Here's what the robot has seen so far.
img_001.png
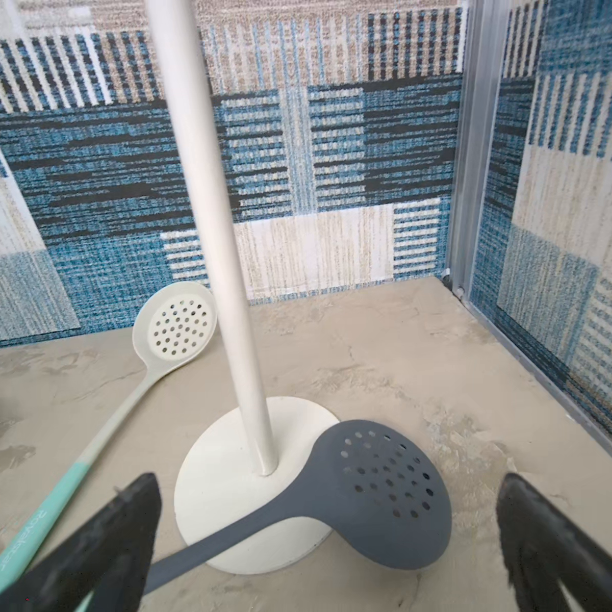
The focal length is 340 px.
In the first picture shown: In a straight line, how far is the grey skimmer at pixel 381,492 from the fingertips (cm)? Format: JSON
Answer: {"answer_cm": 13.8}
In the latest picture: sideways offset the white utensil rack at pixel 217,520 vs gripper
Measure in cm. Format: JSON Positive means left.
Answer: {"left_cm": 8.2}
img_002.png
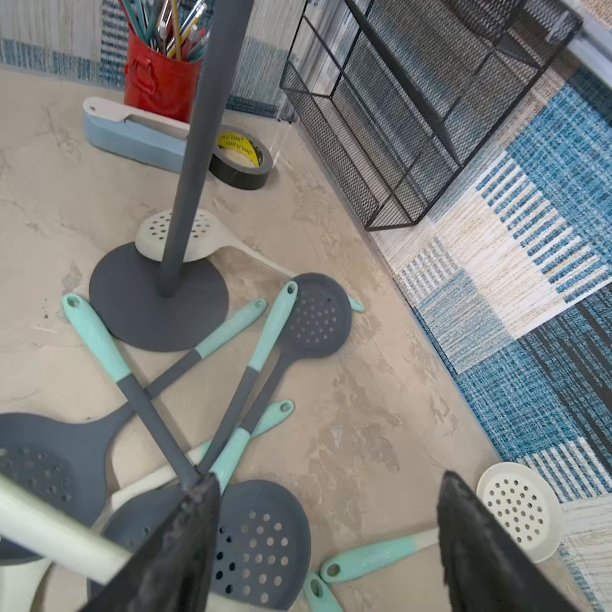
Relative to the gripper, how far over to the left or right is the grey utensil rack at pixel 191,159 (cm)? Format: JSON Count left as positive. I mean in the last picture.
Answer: {"left_cm": 10.7}
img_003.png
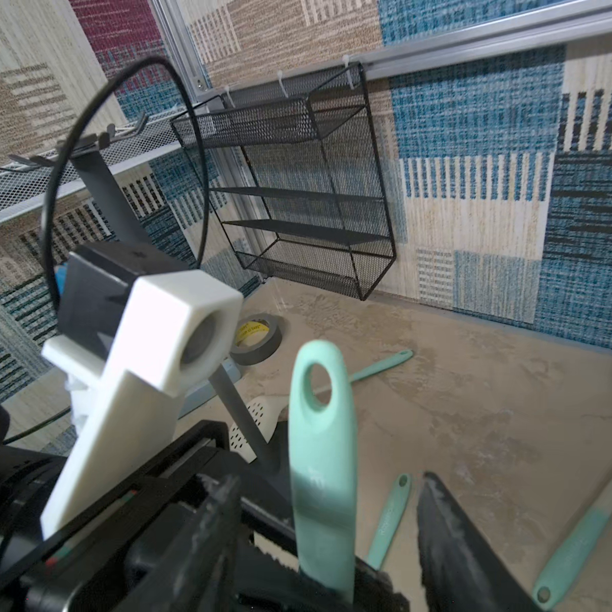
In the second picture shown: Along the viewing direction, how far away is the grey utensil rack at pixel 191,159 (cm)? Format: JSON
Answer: {"answer_cm": 26.0}
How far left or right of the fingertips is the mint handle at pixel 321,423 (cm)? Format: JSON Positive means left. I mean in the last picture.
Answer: {"left_cm": 0.3}
